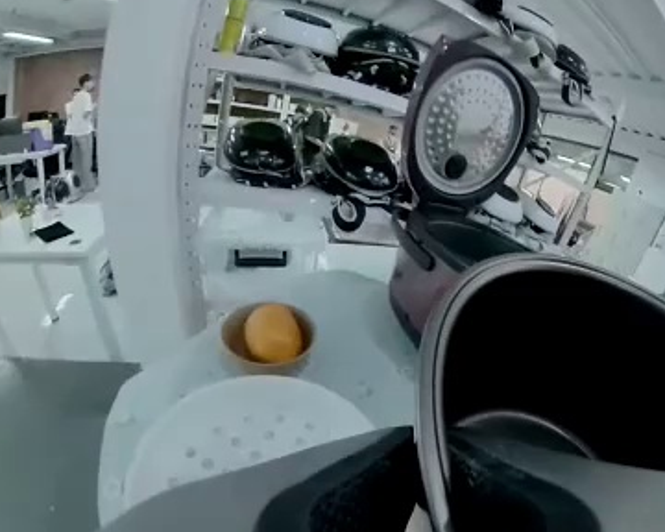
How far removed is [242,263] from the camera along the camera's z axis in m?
0.950

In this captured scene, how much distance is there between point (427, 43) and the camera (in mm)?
1257

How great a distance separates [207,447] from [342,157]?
3.620ft

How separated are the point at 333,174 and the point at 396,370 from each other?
94.1 cm

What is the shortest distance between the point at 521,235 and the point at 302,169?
1.240m

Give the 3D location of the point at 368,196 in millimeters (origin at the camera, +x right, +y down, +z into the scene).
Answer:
(136, -278, 1106)

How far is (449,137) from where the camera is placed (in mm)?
428

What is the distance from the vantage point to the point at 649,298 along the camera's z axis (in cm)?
9.7

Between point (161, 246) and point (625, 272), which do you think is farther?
point (625, 272)

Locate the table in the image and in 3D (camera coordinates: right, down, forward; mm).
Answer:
(359, 342), at (39, 121, 432)

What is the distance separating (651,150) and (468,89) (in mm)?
5364

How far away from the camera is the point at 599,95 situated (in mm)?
2310

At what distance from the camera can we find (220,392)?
290 millimetres

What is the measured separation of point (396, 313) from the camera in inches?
16.76

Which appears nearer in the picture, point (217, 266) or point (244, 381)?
point (244, 381)

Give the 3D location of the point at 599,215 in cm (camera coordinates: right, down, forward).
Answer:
(427.5, -99.3, 324.0)

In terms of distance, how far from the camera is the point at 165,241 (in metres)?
0.907

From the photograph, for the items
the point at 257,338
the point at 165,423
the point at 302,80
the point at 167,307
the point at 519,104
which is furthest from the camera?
the point at 167,307
